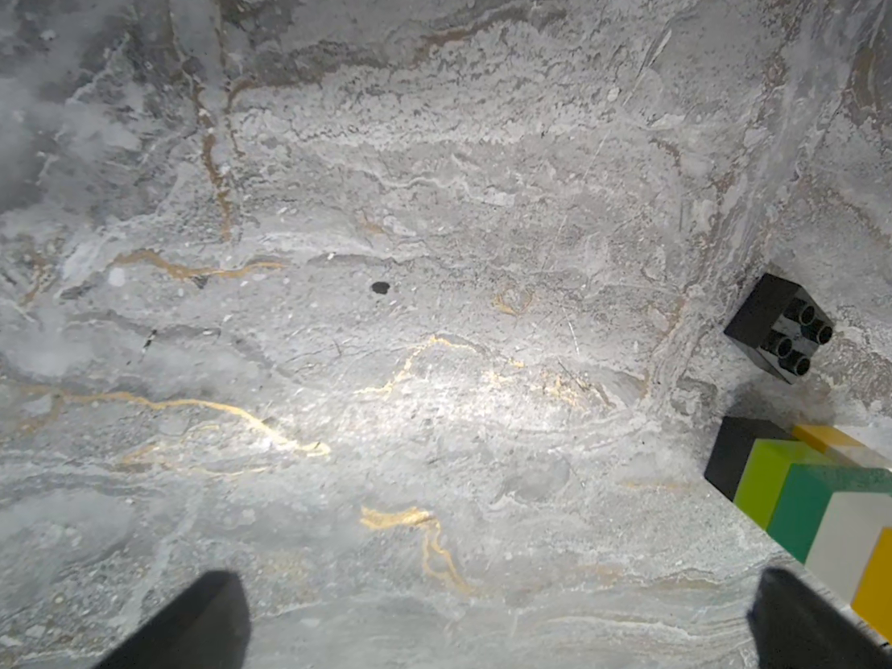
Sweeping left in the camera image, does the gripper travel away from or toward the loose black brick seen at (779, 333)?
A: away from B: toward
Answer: A
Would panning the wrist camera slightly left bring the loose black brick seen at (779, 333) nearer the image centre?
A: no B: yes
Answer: A
